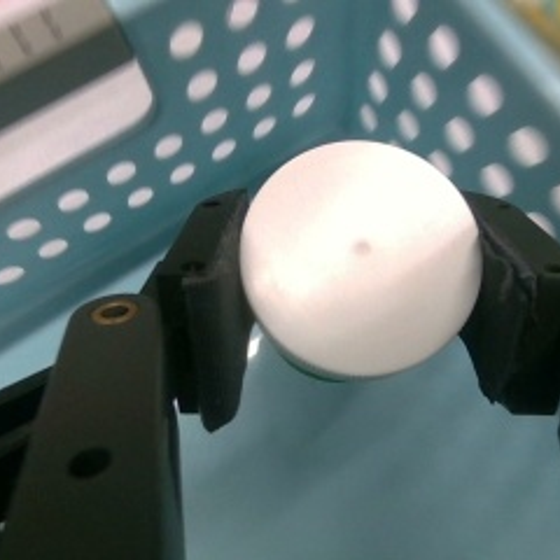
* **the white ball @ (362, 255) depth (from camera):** 0.082 m
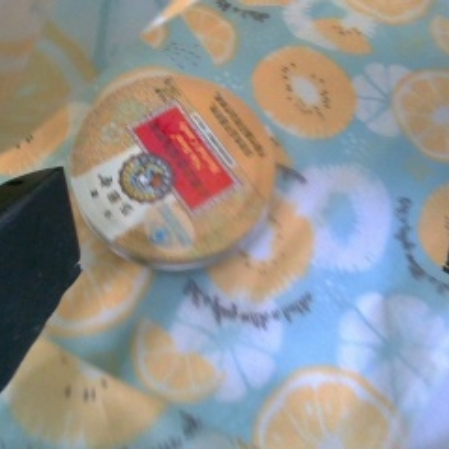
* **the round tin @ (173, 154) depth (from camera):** 0.140 m
